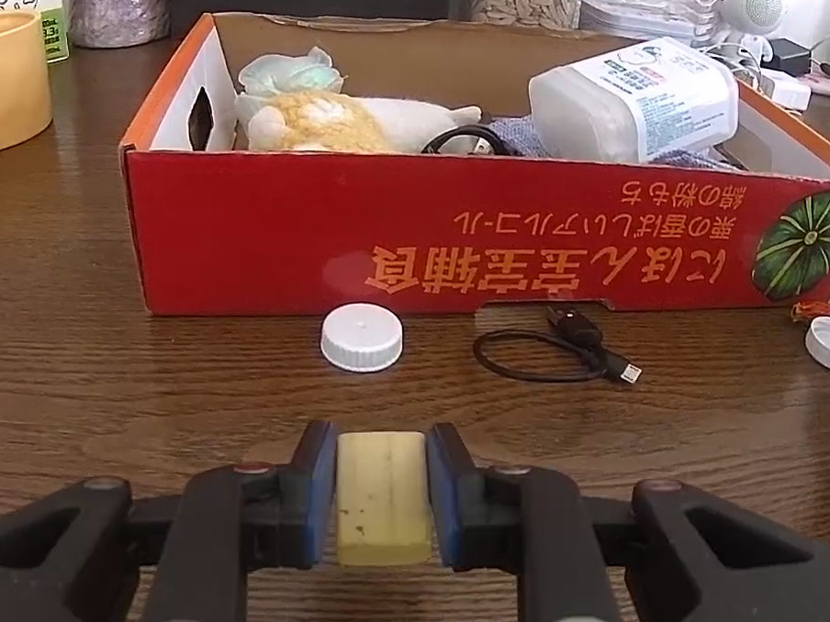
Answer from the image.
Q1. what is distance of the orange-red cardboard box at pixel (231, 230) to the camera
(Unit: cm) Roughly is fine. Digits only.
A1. 24

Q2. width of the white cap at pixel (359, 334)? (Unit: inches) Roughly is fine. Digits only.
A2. 1

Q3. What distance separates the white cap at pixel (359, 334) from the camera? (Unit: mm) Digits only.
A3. 246

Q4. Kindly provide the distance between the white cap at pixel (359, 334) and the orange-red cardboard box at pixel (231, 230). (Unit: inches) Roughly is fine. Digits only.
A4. 2

